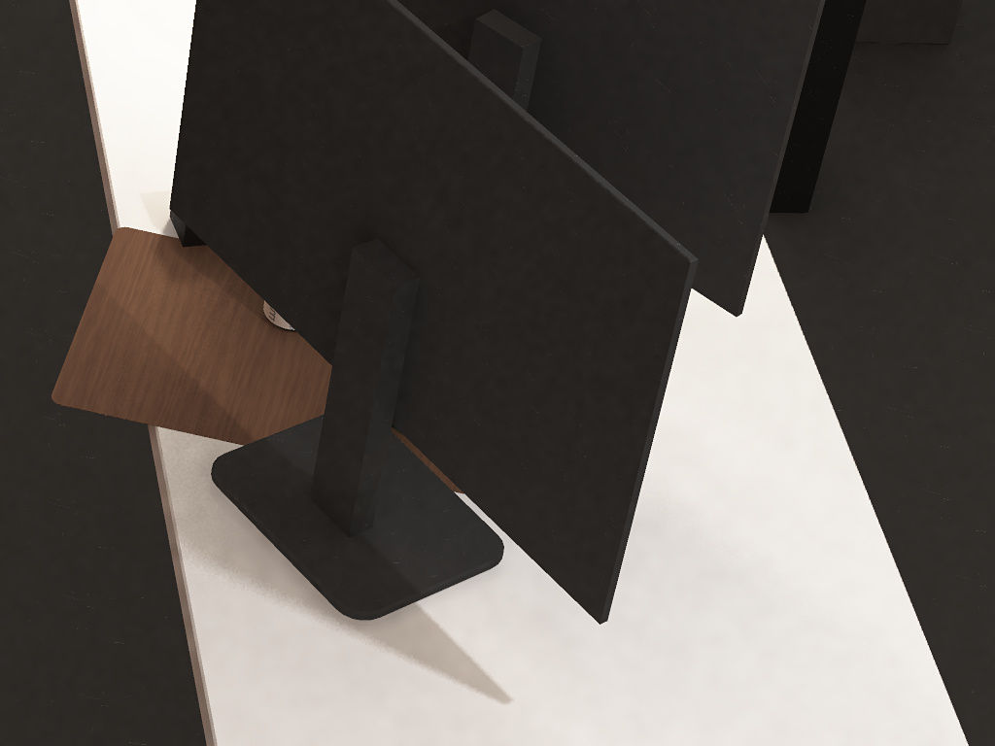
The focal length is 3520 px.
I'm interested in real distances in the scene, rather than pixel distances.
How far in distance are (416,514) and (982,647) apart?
132.2cm

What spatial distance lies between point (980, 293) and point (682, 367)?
1521 mm

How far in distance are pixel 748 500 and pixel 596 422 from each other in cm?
44.3

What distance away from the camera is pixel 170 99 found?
3.372m

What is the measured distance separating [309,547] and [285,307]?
20.3 cm

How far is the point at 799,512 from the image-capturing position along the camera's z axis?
3059 millimetres

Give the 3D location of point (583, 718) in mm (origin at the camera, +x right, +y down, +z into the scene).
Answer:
(69, 277, 2824)

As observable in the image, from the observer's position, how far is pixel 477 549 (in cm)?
294.1

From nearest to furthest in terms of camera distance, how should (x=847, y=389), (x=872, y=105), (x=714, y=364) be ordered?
(x=714, y=364) → (x=847, y=389) → (x=872, y=105)

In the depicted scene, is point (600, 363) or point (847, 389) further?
point (847, 389)

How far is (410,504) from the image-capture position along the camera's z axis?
2970 millimetres

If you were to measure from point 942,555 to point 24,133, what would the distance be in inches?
51.41

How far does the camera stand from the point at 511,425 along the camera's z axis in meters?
2.737

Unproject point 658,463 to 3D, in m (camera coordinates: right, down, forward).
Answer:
(0.140, 0.079, 3.078)

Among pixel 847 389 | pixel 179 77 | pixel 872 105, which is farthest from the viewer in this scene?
pixel 872 105

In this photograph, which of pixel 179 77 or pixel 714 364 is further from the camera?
pixel 179 77

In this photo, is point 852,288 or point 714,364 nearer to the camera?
point 714,364

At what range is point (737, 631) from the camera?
115.38 inches

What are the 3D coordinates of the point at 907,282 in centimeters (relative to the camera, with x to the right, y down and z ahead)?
(53.7, -11.9, 462.3)

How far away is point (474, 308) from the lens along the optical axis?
2.726 metres

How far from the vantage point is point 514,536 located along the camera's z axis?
9.126 ft

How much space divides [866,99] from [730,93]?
6.660 feet

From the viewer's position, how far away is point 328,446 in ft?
9.532
